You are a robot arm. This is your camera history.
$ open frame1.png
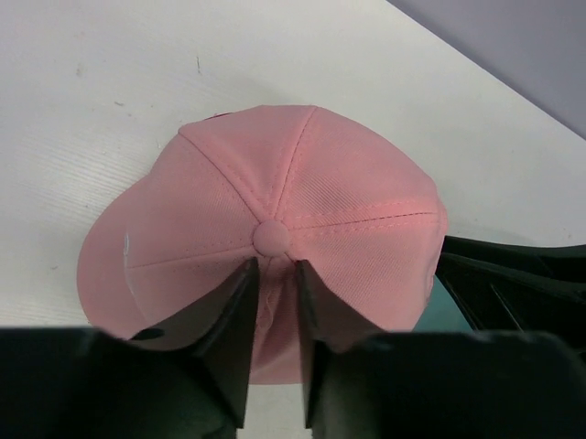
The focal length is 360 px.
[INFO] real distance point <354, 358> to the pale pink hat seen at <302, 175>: 12.7 cm
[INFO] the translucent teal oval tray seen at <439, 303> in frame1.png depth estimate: 48.0 cm
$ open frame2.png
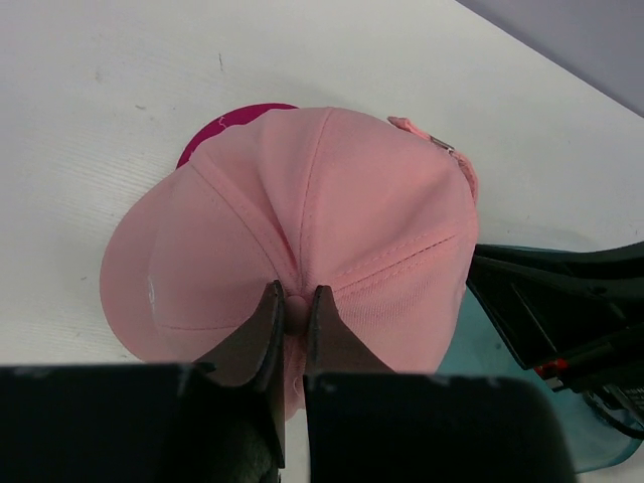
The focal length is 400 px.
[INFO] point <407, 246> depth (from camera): 16.1 cm
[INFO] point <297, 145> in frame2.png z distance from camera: 17.2 cm
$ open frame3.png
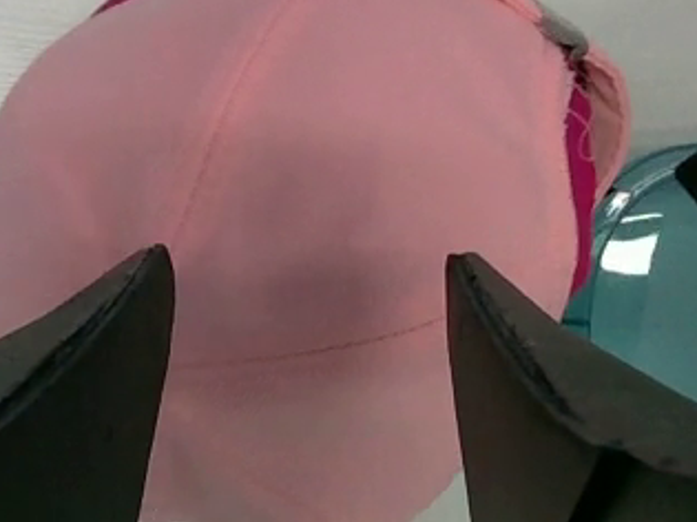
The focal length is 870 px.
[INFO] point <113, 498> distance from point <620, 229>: 41.8 cm
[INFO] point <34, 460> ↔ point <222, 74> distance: 9.6 cm
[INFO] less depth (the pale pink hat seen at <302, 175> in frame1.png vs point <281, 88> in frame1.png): the pale pink hat seen at <302, 175> in frame1.png
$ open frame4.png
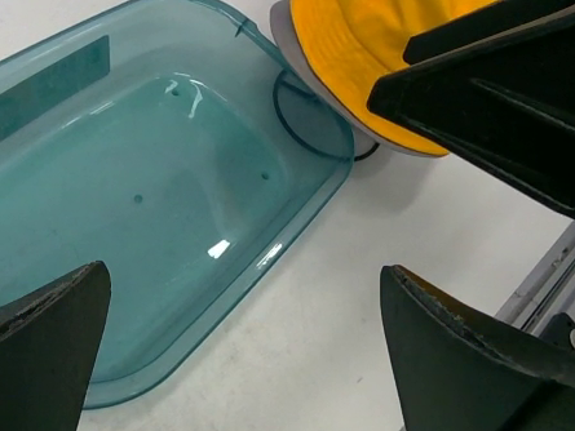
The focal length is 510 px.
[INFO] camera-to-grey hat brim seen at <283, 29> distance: 46.0 cm
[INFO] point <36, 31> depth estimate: 48.8 cm
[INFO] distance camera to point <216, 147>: 51.1 cm
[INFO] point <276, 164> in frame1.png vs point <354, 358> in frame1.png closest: point <354, 358> in frame1.png
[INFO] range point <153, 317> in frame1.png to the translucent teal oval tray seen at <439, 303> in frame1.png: 41.8 cm
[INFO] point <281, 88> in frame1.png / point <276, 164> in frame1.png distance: 27.3 cm
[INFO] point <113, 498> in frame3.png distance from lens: 11.4 cm
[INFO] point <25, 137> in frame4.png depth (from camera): 42.1 cm
